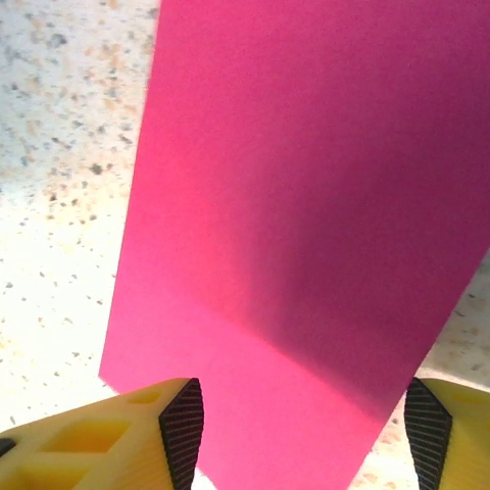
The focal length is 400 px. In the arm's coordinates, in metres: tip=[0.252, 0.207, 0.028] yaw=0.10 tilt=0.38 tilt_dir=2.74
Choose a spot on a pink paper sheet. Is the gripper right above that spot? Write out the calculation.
Pink paper sheet: at (339, 152)
Spot straight below the gripper: (327, 354)
Gap right in the image ≈ 0.003 m
Gap up in the image ≈ 0.054 m
Image right, in the arm's axes = (cos(yaw), sin(yaw)) = (cos(0.10), sin(0.10)) = (0.995, 0.100)
Image up, in the arm's axes = (-sin(yaw), cos(yaw)) = (-0.100, 0.995)
Move = gap right × image right + gap up × image up = 0.003 × (0.995, 0.100) + 0.054 × (-0.100, 0.995) = (-0.002, 0.054) m
New position = tip + move = (0.252, 0.207) + (-0.002, 0.054) = (0.250, 0.261) m
Length of the move = √((-0.002)² + 0.054²) = 0.054 m
Lined up (within 0.02 m)? 0.054 ≥ 0.02, so no
